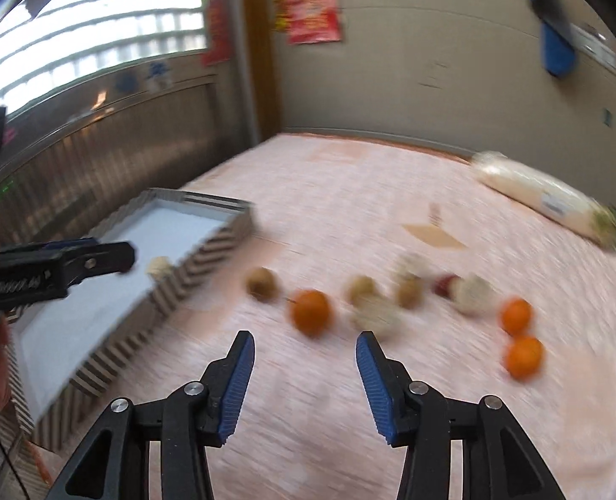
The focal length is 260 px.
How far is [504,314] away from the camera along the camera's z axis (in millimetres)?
165

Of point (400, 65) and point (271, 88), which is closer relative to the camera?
point (400, 65)

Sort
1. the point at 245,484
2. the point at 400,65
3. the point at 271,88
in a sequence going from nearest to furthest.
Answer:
the point at 245,484 → the point at 400,65 → the point at 271,88

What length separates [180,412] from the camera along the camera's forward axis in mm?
57

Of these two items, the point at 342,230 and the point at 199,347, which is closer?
the point at 199,347

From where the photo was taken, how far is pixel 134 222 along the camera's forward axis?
0.346m

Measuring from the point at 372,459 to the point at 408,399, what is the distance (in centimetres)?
8.4

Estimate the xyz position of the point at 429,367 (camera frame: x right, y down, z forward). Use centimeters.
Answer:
(8.6, 7.9, 15.4)

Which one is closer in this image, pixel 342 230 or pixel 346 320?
pixel 346 320

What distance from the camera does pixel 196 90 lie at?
0.525m

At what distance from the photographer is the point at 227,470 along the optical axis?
4.17 inches

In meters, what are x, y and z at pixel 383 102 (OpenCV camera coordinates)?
(0.209, -0.413, 0.619)

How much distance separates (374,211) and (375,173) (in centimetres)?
12.8

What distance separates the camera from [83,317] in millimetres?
200

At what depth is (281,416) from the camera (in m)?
0.136

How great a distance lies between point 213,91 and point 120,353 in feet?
2.166

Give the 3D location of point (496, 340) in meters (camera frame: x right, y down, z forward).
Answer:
(0.153, 0.069, 0.161)

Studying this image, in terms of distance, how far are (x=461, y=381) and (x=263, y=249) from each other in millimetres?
218

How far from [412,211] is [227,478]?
33.3 centimetres

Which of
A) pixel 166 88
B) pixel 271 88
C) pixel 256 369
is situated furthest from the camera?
pixel 271 88

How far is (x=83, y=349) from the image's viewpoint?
0.168 meters

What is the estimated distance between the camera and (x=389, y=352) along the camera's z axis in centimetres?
16.7

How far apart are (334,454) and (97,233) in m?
0.397
